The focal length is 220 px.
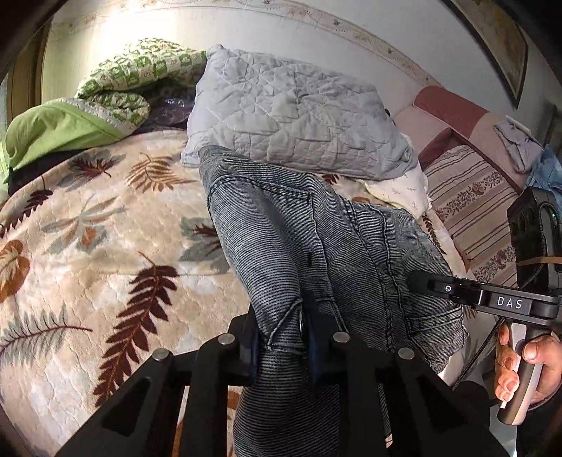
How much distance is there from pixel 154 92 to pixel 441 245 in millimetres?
982

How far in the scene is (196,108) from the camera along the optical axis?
1.364 feet

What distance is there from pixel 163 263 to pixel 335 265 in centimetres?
20.9

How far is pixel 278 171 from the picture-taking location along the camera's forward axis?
170 millimetres

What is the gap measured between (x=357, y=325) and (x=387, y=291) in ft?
0.162

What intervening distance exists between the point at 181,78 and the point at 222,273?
0.582 metres

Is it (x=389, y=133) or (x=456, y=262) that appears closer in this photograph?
(x=456, y=262)

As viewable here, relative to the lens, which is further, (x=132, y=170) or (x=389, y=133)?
(x=389, y=133)

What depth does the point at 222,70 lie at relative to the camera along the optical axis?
0.414m

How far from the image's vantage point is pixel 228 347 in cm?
7.5

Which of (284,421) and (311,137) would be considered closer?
(284,421)

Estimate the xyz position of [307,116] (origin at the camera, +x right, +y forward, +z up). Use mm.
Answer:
(64, 450, 298)

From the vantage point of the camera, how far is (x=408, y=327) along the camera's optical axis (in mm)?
147

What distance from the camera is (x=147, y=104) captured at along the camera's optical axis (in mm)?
401

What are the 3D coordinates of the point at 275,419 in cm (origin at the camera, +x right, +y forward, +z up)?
(-0.2, 7.0, -7.7)

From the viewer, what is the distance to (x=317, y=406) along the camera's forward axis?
77mm

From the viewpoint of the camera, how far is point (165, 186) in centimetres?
35.3
